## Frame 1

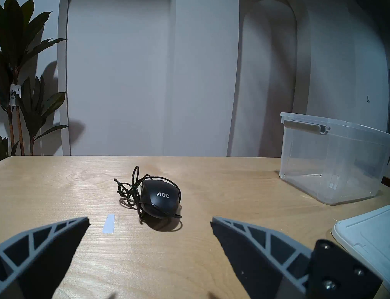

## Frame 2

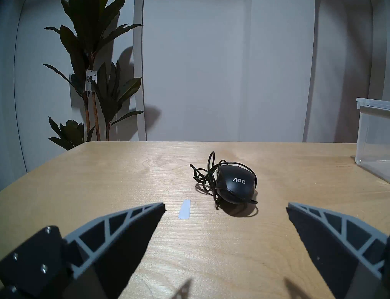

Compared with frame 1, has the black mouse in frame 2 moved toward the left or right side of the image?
Right.
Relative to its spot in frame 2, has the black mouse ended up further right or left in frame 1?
Left.
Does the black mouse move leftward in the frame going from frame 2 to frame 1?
Yes.
